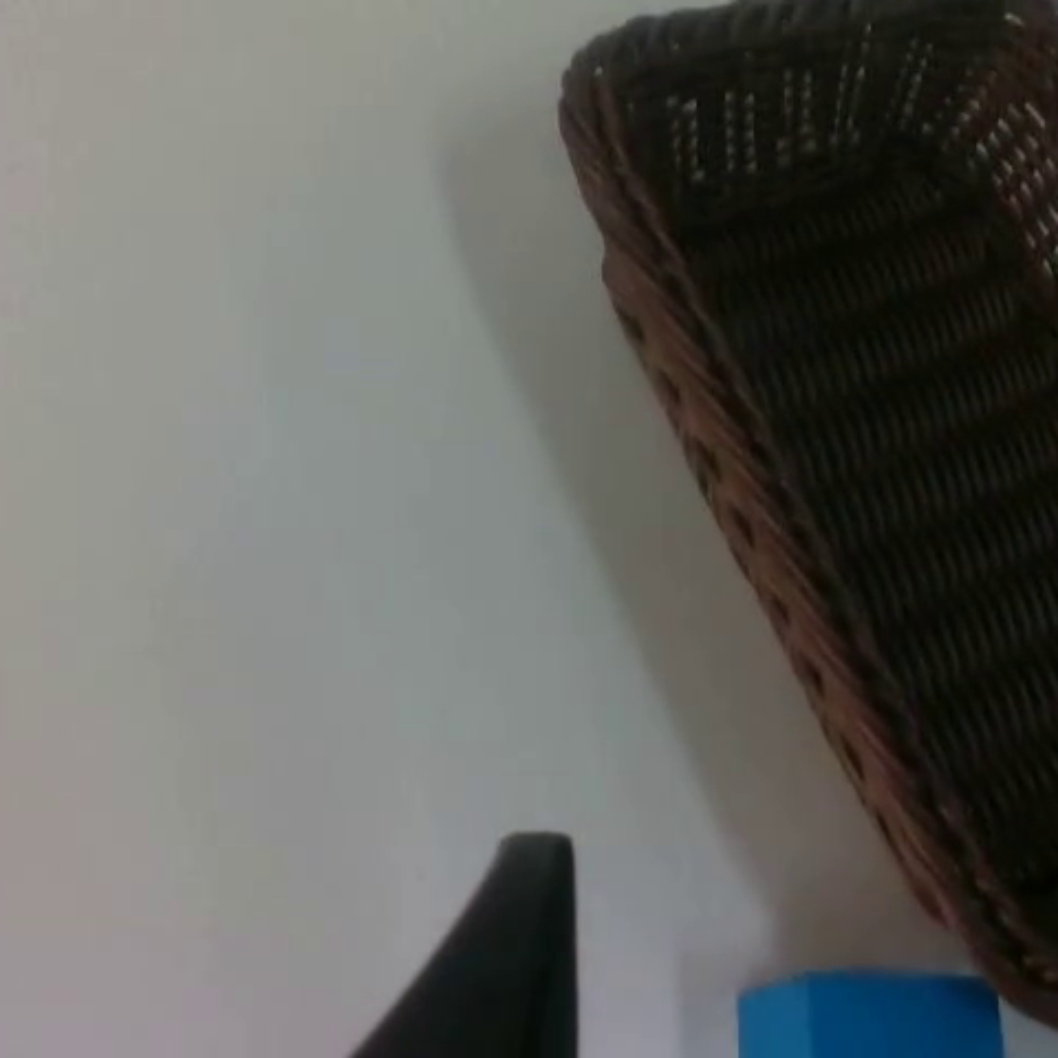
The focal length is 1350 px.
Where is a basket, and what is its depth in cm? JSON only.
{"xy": [724, 452], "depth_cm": 37.2}
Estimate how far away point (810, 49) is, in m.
0.438
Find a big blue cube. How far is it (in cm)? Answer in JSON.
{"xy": [867, 1021], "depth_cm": 31.6}
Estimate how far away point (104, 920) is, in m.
0.329
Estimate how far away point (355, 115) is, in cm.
44.7
